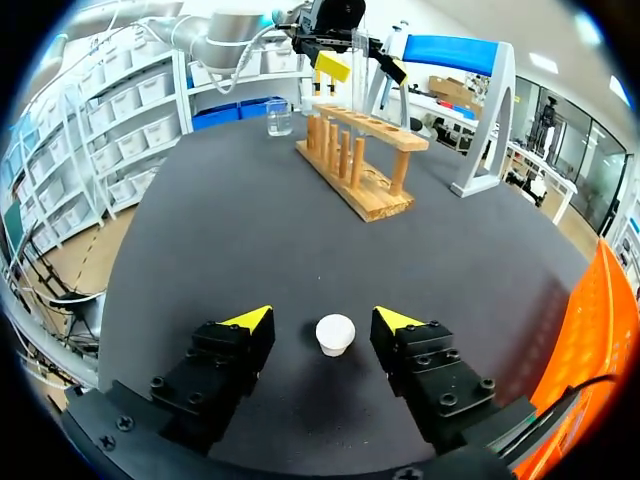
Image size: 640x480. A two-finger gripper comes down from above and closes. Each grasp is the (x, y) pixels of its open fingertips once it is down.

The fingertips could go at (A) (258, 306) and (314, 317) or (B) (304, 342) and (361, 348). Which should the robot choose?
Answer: B

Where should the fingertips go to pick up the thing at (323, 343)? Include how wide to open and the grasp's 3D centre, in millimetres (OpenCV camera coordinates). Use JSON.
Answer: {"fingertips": [[300, 336], [366, 346]], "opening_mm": 42, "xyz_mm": [6, 68, 119]}

